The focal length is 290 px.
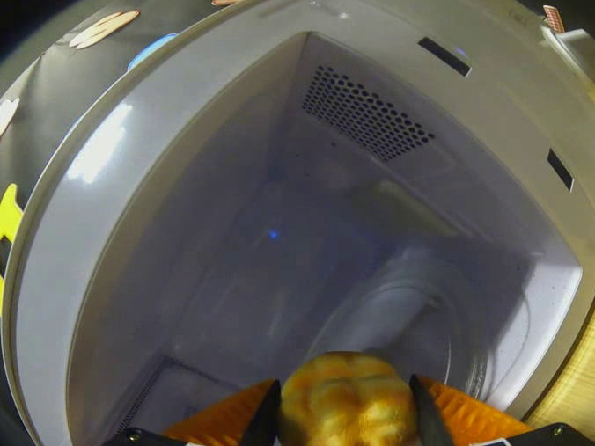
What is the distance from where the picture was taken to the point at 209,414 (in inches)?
3.19

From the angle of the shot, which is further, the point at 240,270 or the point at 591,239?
the point at 240,270

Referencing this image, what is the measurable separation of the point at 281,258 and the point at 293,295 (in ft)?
0.14

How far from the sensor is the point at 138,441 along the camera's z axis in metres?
0.05

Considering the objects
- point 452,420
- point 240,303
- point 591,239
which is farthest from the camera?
point 240,303

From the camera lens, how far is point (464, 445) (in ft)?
0.16

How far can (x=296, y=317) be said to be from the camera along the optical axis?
267 mm

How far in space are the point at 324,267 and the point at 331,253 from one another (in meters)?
0.02

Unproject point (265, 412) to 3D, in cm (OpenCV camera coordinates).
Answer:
(-1.6, 8.1, 8.7)

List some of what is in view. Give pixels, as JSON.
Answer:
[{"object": "perforated vent", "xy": [366, 113]}, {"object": "round golden bread bun", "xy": [347, 414]}, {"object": "white microwave", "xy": [144, 143]}]

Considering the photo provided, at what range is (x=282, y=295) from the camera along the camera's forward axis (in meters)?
0.27

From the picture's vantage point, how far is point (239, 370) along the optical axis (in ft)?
0.84

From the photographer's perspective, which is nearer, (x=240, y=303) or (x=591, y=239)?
(x=591, y=239)

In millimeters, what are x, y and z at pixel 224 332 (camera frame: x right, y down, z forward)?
(-77, 119, 260)

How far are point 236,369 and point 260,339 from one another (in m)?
0.05

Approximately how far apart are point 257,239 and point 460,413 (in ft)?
0.75

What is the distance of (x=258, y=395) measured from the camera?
0.10m

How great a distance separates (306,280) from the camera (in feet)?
0.89
